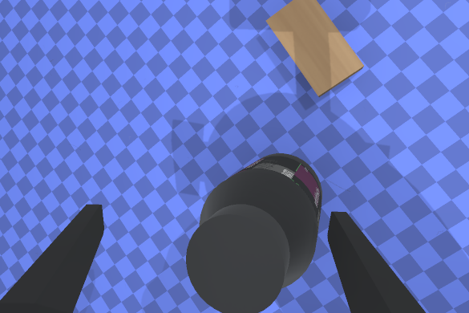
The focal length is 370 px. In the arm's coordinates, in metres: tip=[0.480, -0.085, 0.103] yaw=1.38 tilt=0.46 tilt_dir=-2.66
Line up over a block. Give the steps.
Block: pixel (314, 43)
Spot straight below the gripper: (237, 200)
Error right in the picture: about 0.026 m
Error up in the picture: about 0.072 m
Picture right, in the arm's axes = (cos(yaw), sin(yaw)) = (cos(1.38), sin(1.38)) = (0.190, 0.982)
Picture up, in the arm's axes = (-sin(yaw), cos(yaw)) = (-0.982, 0.190)
Move = error right * picture right + error up * picture up = 0.026 * (0.190, 0.982) + 0.072 * (-0.982, 0.190) = (-0.066, 0.039) m
Goal = tip + move = (0.480, -0.085) + (-0.066, 0.039) = (0.414, -0.046) m
Length of the move = sqrt((-0.066)^2 + 0.039^2) = 0.077 m
Lined up already (within 0.02 m)? 0.077 >= 0.02, so no
